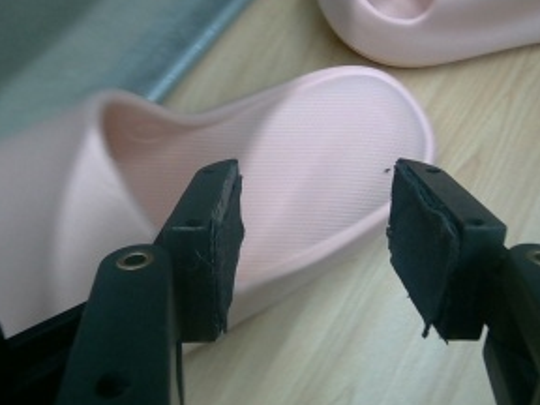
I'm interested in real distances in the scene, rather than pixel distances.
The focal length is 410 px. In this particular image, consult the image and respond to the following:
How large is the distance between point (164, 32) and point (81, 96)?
63 millimetres

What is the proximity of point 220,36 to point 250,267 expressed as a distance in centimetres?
14.6

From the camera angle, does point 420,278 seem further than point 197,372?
No

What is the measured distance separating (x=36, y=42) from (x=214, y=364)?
0.695 ft

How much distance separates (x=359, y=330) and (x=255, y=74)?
15.5 cm

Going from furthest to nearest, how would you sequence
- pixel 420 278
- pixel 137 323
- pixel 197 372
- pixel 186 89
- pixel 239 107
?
pixel 186 89, pixel 239 107, pixel 197 372, pixel 420 278, pixel 137 323

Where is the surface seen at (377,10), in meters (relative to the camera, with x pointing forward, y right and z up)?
(0.216, 0.058, 0.104)

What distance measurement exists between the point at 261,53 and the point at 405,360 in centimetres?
18.9

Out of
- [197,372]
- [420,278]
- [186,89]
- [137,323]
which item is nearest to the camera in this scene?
[137,323]

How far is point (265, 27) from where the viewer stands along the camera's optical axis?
25.6cm

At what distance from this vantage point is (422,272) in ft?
0.299

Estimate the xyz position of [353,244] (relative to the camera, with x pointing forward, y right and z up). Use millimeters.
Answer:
(199, 41, -21)

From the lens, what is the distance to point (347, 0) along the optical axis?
0.719 ft

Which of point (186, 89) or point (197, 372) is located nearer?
point (197, 372)

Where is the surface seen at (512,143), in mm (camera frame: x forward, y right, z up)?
(228, 141, 34)

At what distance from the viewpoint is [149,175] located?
0.683 feet

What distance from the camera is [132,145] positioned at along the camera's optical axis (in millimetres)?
208

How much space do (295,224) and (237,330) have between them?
57mm

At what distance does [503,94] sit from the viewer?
0.239 meters

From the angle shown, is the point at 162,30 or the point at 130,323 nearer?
the point at 130,323

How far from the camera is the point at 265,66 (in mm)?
245

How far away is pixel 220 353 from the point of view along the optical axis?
0.187 m

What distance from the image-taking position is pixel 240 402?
0.590 ft
